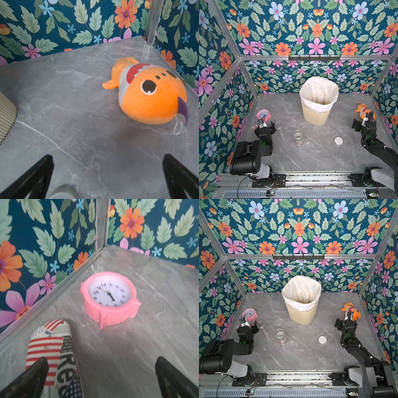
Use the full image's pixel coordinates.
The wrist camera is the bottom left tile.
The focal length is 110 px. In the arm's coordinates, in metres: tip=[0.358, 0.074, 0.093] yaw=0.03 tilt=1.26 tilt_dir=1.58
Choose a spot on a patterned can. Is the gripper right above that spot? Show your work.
Patterned can: pixel (53, 353)
Where the gripper would land: (99, 383)
Gap right in the image ≈ -0.060 m
Gap up in the image ≈ 0.022 m
Image right, in the arm's axes = (cos(yaw), sin(yaw)) = (cos(0.03), sin(0.03)) = (1.000, 0.030)
Image up, in the arm's axes = (-sin(yaw), cos(yaw)) = (-0.030, 1.000)
Move = gap right × image right + gap up × image up = -0.060 × (1.000, 0.030) + 0.022 × (-0.030, 1.000) = (-0.061, 0.020) m
Goal = tip + move = (0.358, 0.074) + (-0.061, 0.020) = (0.297, 0.094) m
Distance to move = √((-0.061)² + 0.020²) = 0.064 m
Lined up (within 0.02 m)? 0.064 ≥ 0.02, so no
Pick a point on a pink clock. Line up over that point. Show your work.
Pink clock: pixel (109, 297)
Where the gripper would land: (99, 383)
Gap right in the image ≈ 0.014 m
Gap up in the image ≈ 0.124 m
Image right, in the arm's axes = (cos(yaw), sin(yaw)) = (cos(0.03), sin(0.03)) = (1.000, 0.030)
Image up, in the arm's axes = (-sin(yaw), cos(yaw)) = (-0.030, 1.000)
Move = gap right × image right + gap up × image up = 0.014 × (1.000, 0.030) + 0.124 × (-0.030, 1.000) = (0.010, 0.124) m
Goal = tip + move = (0.358, 0.074) + (0.010, 0.124) = (0.368, 0.198) m
Distance to move = √(0.010² + 0.124²) = 0.124 m
Lined up before moving (within 0.02 m)? 0.124 ≥ 0.02, so no
